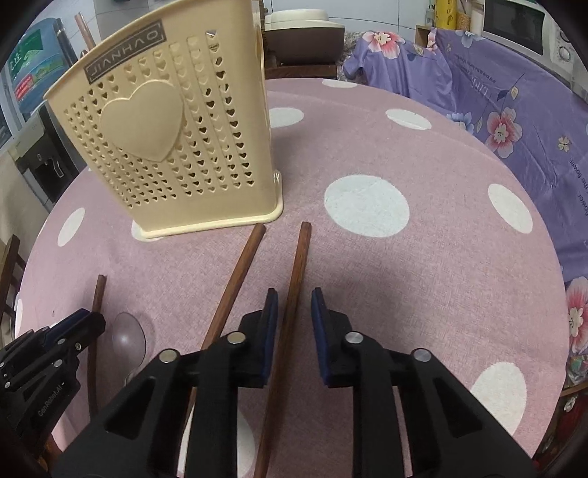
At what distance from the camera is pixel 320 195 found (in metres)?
0.18

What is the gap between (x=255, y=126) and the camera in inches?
4.23

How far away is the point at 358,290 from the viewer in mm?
130

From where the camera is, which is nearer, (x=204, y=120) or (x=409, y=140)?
(x=204, y=120)

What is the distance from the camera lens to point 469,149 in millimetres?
217

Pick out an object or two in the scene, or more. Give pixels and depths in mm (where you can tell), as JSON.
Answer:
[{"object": "cream perforated utensil holder", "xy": [176, 146], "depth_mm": 108}, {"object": "clear plastic spoon", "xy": [128, 338]}, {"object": "purple floral cloth", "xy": [515, 121]}, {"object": "microwave", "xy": [515, 22]}]

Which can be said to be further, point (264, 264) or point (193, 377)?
point (264, 264)

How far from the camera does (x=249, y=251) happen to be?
14.7cm

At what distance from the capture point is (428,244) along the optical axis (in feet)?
0.47

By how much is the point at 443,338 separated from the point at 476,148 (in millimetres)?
272

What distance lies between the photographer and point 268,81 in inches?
15.82

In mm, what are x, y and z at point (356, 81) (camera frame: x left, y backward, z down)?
(-185, -531, -458)

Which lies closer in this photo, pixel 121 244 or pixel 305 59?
pixel 121 244

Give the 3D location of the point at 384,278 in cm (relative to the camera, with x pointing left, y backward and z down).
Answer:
(-5.7, -13.3, 2.6)

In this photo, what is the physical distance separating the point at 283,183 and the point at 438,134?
0.23 metres

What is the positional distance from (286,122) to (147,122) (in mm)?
207

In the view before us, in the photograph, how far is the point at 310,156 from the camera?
21.4 centimetres

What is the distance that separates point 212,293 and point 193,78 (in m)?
0.12
